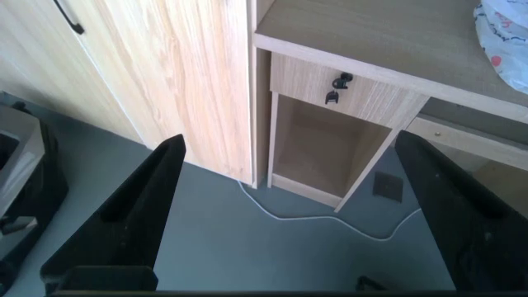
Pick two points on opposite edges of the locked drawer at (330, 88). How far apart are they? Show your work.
Physical size ≈ 28.2 cm
Endpoints: (271, 71), (416, 113)
Size in the image = √((416 − 271)² + (113 − 71)²) = 151 px
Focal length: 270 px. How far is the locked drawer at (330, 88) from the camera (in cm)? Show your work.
Distance = focal length × physical size ÷ size in the image = 270 × 28.2 ÷ 151 = 50.4 cm
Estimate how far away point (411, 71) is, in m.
0.43
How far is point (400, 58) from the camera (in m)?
0.44
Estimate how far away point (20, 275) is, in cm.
88.7
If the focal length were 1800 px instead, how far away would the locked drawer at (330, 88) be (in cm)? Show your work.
Distance = focal length × physical size ÷ size in the image = 1800 × 28.2 ÷ 151 = 336.2 cm
